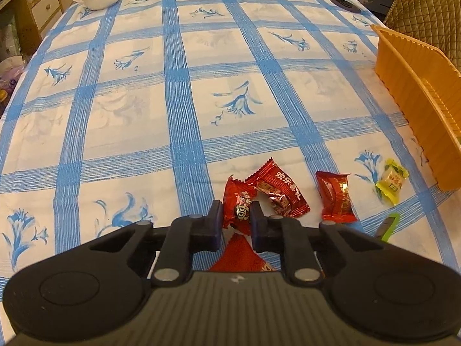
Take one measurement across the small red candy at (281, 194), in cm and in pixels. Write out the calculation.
True span ≈ 5.1 cm
Edges: (258, 170), (301, 215)
Span in pixels = √((301 − 258)² + (215 − 170)²) = 62 px
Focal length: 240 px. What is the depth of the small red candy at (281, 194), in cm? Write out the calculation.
Distance from the camera = focal length × true span ÷ span in pixels = 240 × 5.1 ÷ 62 = 19.7 cm
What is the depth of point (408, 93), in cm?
24.8
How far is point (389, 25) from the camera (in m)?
0.764
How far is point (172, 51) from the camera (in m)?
0.295
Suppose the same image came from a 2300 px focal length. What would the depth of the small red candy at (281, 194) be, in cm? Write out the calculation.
Distance from the camera = focal length × true span ÷ span in pixels = 2300 × 5.1 ÷ 62 = 189.2 cm
